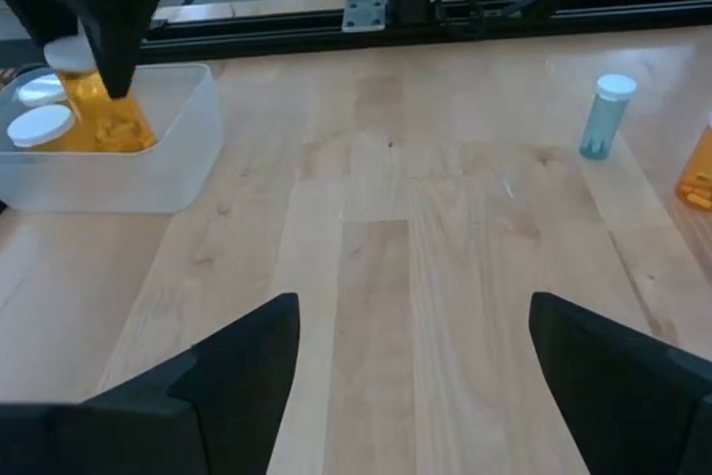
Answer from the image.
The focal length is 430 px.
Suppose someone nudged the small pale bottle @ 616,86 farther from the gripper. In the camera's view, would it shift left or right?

Right.

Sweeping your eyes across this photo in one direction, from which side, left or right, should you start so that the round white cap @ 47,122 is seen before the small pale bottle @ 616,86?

Left.

